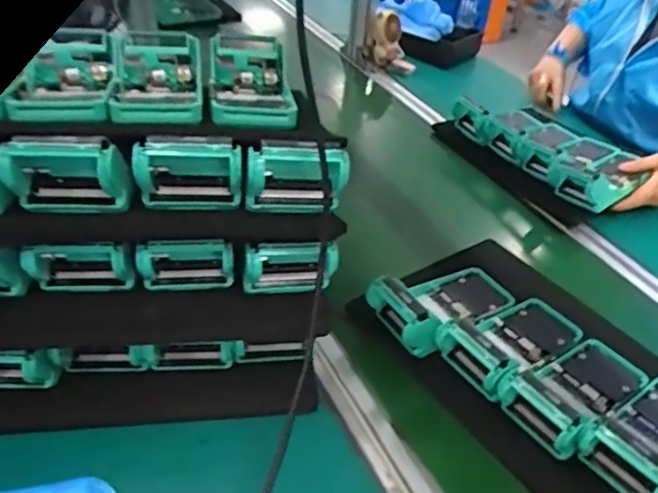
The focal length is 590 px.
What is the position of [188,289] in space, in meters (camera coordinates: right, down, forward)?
(-0.126, 0.039, 0.545)

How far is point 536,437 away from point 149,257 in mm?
388

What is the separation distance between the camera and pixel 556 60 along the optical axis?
3.943 ft

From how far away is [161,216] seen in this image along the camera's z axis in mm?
487

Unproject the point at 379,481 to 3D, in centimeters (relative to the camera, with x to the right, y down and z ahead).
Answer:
(4.5, 20.9, 52.3)

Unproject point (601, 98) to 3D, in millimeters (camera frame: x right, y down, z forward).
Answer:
(507, -276, 1074)

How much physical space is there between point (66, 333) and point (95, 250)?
69 mm

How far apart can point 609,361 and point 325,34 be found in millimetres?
944

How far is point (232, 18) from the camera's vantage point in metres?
1.415

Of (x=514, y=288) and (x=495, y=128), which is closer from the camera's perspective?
(x=514, y=288)

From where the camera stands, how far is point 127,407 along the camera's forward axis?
55.3 centimetres

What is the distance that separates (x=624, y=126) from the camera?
103.4cm

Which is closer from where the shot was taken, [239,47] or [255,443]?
[255,443]

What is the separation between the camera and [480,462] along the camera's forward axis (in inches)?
20.74

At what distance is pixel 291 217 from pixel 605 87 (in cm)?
83.4

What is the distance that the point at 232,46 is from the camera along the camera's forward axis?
62.5cm

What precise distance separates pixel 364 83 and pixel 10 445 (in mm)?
940

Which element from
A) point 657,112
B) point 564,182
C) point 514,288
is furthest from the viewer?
point 657,112

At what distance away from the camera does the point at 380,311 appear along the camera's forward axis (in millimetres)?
653

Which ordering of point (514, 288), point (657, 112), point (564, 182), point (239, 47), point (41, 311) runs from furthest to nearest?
point (657, 112)
point (564, 182)
point (514, 288)
point (239, 47)
point (41, 311)

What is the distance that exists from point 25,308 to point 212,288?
15.3 centimetres

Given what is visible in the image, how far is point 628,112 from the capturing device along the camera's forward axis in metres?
1.035

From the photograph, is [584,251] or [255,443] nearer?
[255,443]
